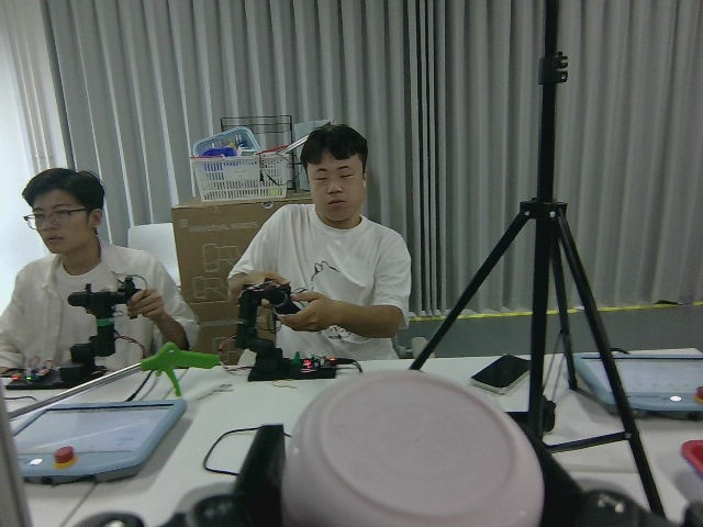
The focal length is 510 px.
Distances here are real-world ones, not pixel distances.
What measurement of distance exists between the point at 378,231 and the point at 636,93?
8.413ft

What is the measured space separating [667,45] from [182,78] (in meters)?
3.056

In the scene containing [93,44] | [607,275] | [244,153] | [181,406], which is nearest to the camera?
[181,406]

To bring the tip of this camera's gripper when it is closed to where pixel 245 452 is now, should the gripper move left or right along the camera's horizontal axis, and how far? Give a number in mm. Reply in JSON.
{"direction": "left", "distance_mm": 198}

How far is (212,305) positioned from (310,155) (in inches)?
54.53

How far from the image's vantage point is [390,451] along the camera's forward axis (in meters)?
0.113

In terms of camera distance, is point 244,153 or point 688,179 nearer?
point 244,153

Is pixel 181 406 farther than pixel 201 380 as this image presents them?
No

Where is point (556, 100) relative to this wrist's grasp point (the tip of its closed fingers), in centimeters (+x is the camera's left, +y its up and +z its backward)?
(-25.8, 27.5, -52.0)

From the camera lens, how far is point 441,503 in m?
0.101

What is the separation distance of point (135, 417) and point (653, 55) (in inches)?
141.54

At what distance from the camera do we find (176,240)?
8.242 feet

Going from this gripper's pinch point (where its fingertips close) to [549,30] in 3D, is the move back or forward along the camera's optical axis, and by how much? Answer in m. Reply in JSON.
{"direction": "forward", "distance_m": 0.498}

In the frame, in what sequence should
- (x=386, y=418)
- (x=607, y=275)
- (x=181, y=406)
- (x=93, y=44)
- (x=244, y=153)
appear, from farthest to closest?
(x=607, y=275) > (x=93, y=44) > (x=244, y=153) > (x=181, y=406) > (x=386, y=418)

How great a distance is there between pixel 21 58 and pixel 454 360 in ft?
10.933

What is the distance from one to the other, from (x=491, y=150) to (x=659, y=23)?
128.2 cm

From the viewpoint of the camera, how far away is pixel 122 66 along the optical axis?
3209 millimetres

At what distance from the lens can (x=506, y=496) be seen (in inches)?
4.05

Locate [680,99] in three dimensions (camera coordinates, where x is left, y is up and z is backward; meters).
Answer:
(-2.092, 1.052, -3.254)

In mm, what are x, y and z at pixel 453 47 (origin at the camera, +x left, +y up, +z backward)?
(-622, 1353, -3201)

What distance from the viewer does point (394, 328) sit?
1.566 metres

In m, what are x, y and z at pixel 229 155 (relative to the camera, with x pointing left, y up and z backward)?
(0.635, 0.551, -2.602)

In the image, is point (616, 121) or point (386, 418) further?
point (616, 121)

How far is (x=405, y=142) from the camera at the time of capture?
332.0 centimetres

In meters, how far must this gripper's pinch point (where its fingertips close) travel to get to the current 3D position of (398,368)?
1.005

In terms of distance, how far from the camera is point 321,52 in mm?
3210

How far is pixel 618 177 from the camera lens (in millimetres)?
3341
